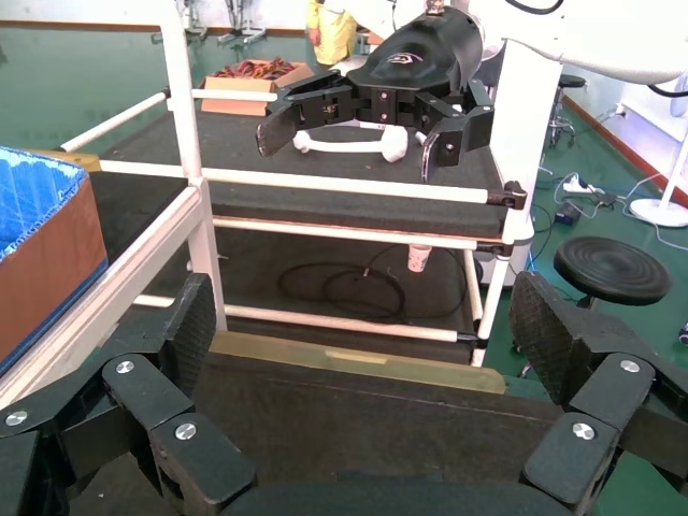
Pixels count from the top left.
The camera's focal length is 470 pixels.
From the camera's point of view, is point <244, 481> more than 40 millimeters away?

Yes

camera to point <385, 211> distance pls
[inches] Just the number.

41

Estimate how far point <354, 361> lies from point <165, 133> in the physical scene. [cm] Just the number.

114

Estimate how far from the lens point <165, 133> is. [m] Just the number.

1.44

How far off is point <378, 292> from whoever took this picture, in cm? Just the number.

142

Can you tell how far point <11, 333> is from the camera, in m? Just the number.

0.30

